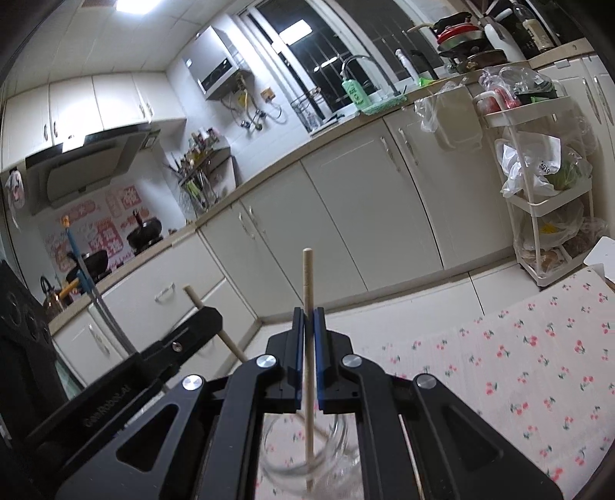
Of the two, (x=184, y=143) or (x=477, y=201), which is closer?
(x=477, y=201)

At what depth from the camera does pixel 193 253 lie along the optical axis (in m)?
1.205

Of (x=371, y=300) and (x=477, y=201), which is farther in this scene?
(x=371, y=300)

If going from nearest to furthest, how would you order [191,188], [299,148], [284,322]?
[299,148]
[284,322]
[191,188]

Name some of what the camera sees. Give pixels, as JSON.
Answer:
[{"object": "cherry-print cloth", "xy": [519, 354]}, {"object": "glass jar", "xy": [311, 458]}]

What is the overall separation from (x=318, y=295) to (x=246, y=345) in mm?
553

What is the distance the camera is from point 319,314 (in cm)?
11.6

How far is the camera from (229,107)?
1373mm

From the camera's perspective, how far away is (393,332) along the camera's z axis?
2.862 ft

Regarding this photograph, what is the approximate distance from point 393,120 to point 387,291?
0.745m

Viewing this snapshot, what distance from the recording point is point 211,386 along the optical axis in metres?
0.071

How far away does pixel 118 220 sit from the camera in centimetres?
127.5

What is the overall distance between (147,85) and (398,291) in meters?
2.359

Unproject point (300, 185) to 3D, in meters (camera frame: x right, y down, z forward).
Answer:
(-0.035, -0.301, 0.959)

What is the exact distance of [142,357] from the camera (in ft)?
0.236

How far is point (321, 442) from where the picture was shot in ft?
0.654

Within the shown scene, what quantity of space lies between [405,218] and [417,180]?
0.535ft

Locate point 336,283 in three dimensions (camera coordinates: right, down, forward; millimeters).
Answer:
(134, 123, 1144)
